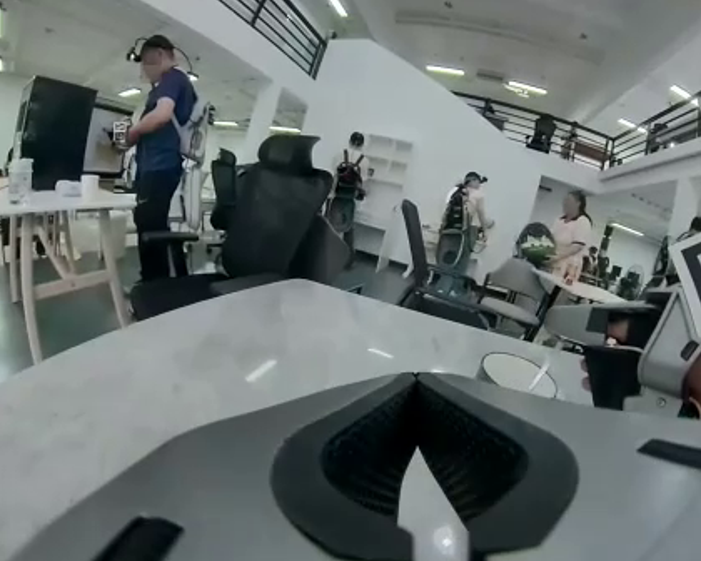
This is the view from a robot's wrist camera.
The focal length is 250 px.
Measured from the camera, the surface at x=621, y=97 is 239.6 cm away.
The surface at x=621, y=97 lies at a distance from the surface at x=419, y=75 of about 458.7 cm.
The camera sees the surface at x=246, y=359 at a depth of 32.0 cm.
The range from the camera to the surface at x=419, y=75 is 286.2 cm.
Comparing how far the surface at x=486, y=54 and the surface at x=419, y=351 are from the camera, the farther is the surface at x=486, y=54.
